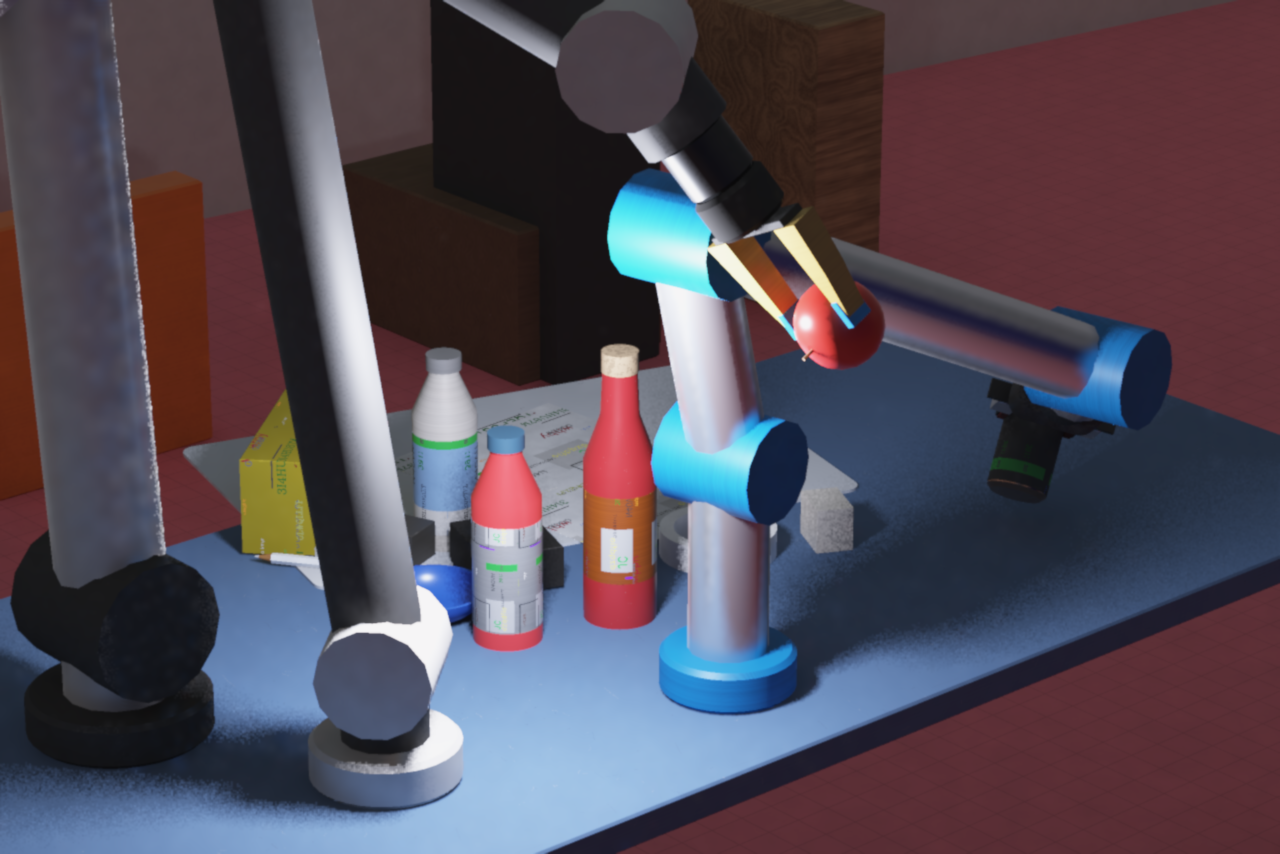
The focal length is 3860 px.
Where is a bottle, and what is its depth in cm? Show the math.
Location: (619, 503)
Opposite edges: (619, 344), (619, 629)
Span in the image = 629 − 344 = 285 px
True span ≈ 23.8 cm
Depth = focal length × true span / span in the image = 3860 × 23.8 / 285 = 322.3 cm
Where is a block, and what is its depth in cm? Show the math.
Location: (826, 520)
Opposite edges: (826, 552), (827, 488)
Span in the image = √((827 − 826)² + (552 − 488)²) = 64 px
True span ≈ 5.7 cm
Depth = focal length × true span / span in the image = 3860 × 5.7 / 64 = 343.8 cm
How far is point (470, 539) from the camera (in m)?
3.214
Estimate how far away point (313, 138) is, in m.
2.691
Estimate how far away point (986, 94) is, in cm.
765.8
